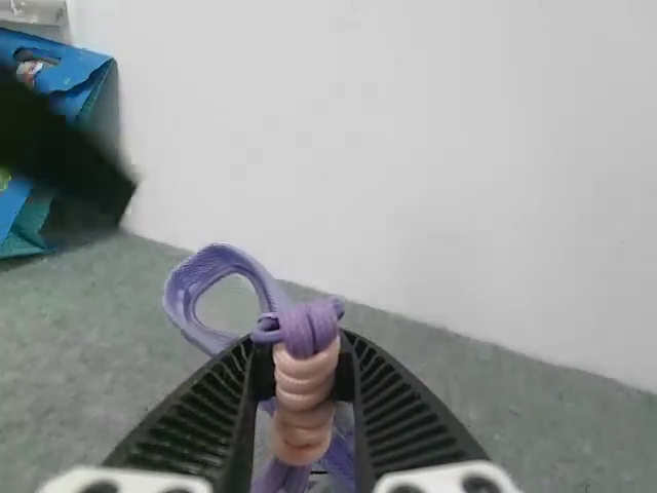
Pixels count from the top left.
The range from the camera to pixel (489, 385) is 0.423 metres.
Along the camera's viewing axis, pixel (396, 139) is 0.457 metres out.
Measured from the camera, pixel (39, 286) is 0.495 metres away.
